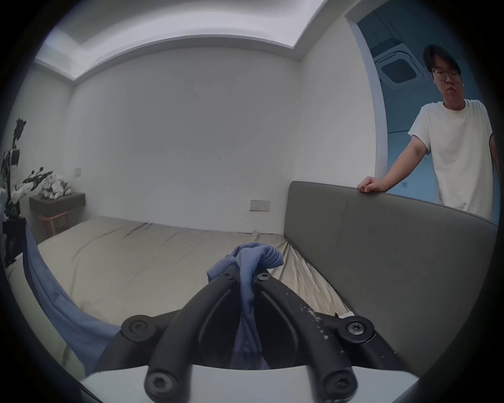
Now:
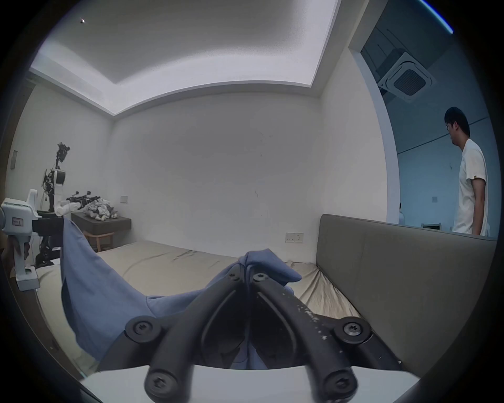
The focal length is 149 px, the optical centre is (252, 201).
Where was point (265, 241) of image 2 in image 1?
[228, 209]
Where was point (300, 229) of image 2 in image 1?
[267, 196]
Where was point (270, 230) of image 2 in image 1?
[233, 197]
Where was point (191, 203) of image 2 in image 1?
[145, 168]
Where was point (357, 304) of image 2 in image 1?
[336, 283]
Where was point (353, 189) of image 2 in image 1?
[332, 154]
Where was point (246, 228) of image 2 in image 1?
[205, 194]
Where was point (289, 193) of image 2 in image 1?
[256, 155]
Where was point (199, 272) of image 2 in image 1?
[153, 248]
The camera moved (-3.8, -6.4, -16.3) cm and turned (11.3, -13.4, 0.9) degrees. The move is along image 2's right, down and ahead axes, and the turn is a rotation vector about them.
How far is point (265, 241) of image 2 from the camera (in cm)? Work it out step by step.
In image 1: (228, 209)
Lens distortion: small
Without the rotation = (228, 209) rotated by (-11.3, 13.4, -0.9) degrees = (263, 239)
Disparity in x = 263 - 265 = -2 px, too small to triangulate
Estimated depth ≈ 139.6 cm
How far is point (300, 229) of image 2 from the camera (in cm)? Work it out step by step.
In image 1: (267, 196)
Lens distortion: small
Without the rotation = (267, 196) rotated by (-11.3, 13.4, -0.9) degrees = (304, 226)
Disparity in x = 304 - 300 = 4 px, too small to triangulate
Estimated depth ≈ 137.1 cm
